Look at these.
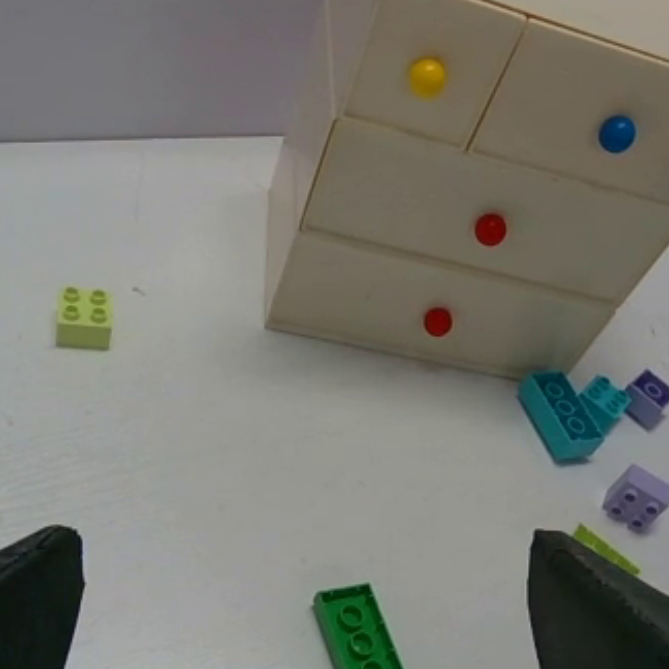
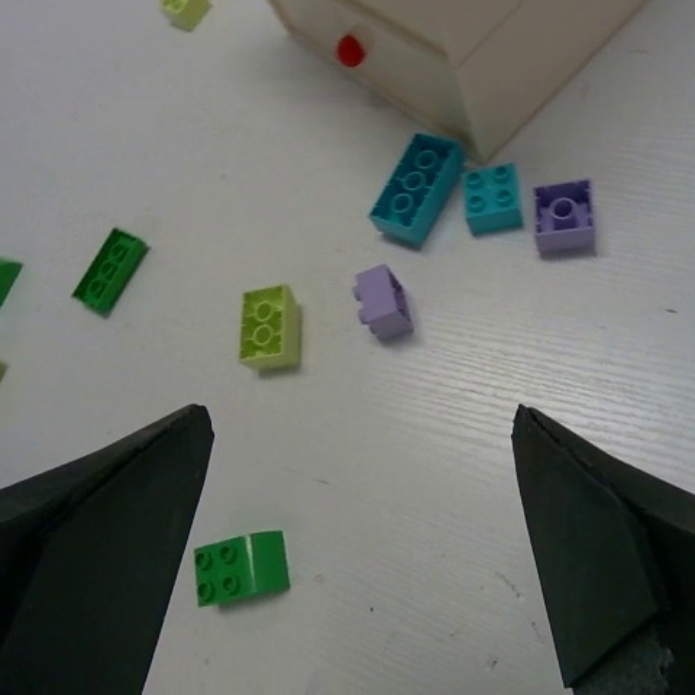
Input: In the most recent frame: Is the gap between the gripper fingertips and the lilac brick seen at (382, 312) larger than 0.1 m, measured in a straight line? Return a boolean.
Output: true
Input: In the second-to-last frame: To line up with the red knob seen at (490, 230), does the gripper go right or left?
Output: right
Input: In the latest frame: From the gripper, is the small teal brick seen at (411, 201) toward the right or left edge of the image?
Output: right
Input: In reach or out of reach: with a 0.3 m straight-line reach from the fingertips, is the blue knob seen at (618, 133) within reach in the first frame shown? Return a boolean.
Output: false
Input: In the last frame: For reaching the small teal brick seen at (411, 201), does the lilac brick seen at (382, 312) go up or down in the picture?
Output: up
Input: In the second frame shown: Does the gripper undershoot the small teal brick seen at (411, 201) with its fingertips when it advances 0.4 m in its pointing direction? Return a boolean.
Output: false
